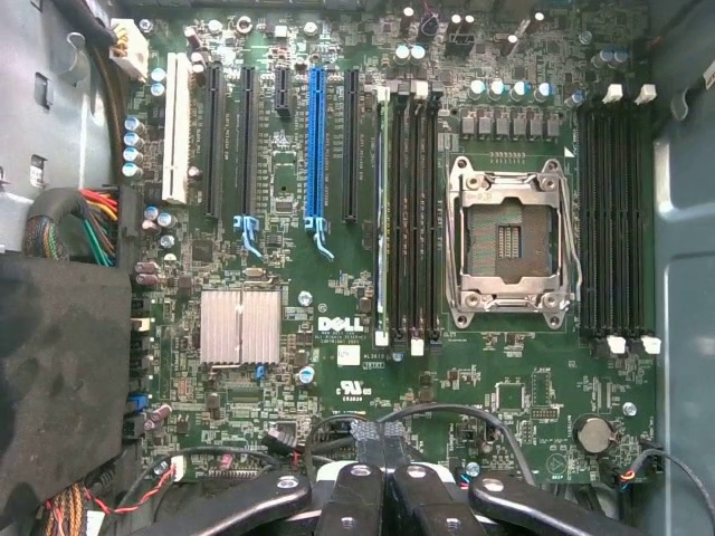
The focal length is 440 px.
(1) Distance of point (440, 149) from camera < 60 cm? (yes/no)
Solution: Yes.
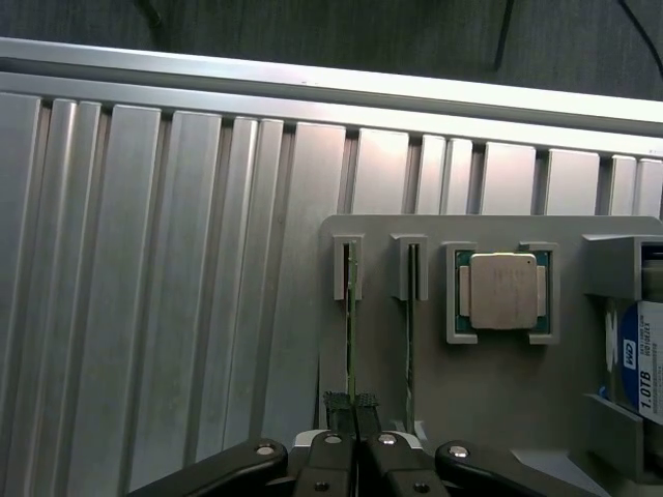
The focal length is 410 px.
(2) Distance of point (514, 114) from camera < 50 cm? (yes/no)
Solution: Yes.
